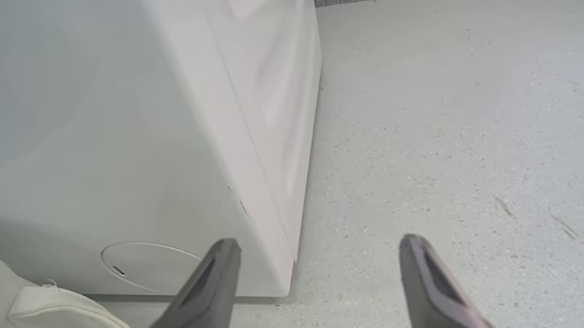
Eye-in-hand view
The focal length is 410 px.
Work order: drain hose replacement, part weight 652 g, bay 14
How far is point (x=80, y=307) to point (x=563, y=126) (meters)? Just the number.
0.573
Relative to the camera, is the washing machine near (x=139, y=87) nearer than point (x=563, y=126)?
Yes.
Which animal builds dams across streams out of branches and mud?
The beaver
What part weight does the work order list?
652 g
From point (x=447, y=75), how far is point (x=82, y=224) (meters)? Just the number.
0.543
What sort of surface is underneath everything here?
It is a light grey floor with small speckles and a few dark scuff marks.
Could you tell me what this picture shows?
Two dark gripper fingers reach over a pale speckled floor beside the lower corner of a large white appliance, with part of a cream object at the bottom left.
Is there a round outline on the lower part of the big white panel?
Yes, there is a rounded outline near its bottom edge.
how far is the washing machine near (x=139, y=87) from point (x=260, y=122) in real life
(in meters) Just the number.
0.126
